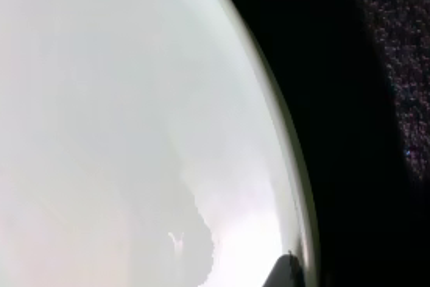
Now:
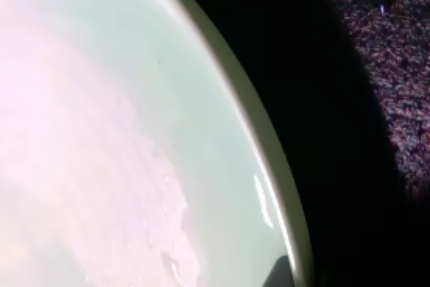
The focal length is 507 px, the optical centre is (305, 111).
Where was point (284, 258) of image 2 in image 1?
on the gripper
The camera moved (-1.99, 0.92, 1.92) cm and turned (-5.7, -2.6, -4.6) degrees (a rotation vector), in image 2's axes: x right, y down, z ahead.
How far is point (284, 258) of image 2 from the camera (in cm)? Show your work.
In image 1: it moves with the camera, so can't triangulate
Depth by eye ~ 8.7 cm
